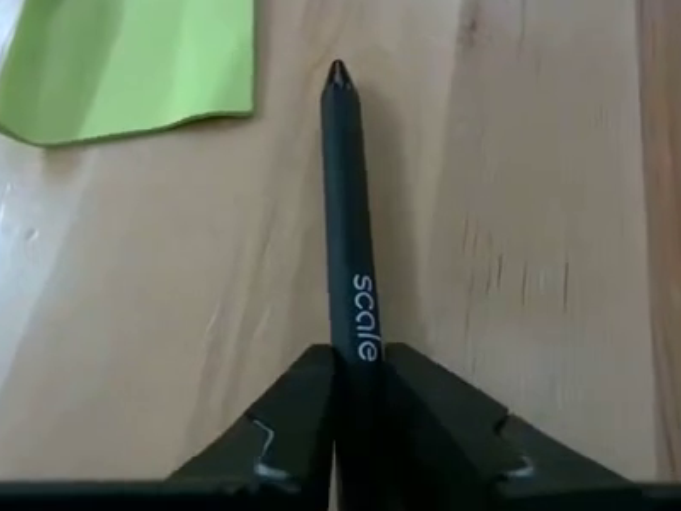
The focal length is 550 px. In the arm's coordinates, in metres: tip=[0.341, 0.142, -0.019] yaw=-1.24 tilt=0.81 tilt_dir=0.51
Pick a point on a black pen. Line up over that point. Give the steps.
Black pen: at (344, 222)
Spot straight below the gripper: (369, 372)
Error right in the image ≈ -0.002 m
Error up in the image ≈ 0.025 m
Image right, in the arm's axes = (cos(yaw), sin(yaw)) = (cos(-1.24), sin(-1.24)) = (0.325, -0.946)
Image up, in the arm's axes = (-sin(yaw), cos(yaw)) = (0.946, 0.325)
Move = error right × image right + error up × image up = -0.002 × (0.325, -0.946) + 0.025 × (0.946, 0.325) = (0.023, 0.010) m
New position = tip + move = (0.341, 0.142) + (0.023, 0.010) = (0.364, 0.152) m
Length of the move = √(0.023² + 0.010²) = 0.025 m
Lined up before moving (within 0.02 m)? 0.025 ≥ 0.02, so no
